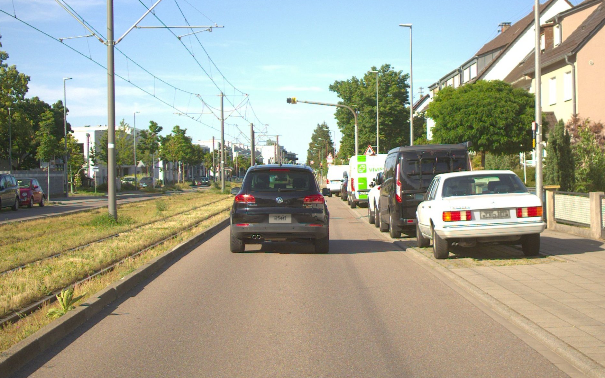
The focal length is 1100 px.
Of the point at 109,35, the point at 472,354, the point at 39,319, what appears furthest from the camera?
the point at 109,35

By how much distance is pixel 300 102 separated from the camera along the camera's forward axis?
2473 inches

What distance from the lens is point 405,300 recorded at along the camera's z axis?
12964 millimetres

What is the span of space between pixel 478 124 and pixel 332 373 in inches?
1256

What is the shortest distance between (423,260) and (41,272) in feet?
21.7

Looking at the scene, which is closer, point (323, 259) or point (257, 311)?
point (257, 311)

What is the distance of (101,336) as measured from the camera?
1001cm

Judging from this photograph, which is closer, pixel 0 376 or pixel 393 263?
pixel 0 376

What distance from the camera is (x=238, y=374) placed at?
8185 millimetres

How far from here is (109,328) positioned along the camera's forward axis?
10.6 meters

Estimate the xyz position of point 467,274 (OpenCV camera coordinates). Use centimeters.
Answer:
(235, 121, 1564)

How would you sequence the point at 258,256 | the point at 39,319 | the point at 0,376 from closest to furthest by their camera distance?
the point at 0,376
the point at 39,319
the point at 258,256

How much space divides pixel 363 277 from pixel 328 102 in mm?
47955

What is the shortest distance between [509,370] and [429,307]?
13.0ft

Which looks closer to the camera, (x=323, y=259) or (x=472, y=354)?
(x=472, y=354)

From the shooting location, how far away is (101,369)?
27.6 ft

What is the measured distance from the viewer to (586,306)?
1183cm

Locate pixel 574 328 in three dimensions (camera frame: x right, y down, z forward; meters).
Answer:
(2.55, 1.30, 10.36)

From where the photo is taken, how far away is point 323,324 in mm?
10924

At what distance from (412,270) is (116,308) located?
606 cm

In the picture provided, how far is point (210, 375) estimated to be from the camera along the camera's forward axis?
8240 millimetres

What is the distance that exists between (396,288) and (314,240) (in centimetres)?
600

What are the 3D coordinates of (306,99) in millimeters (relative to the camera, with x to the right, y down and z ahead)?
(199, -5111, 63209)
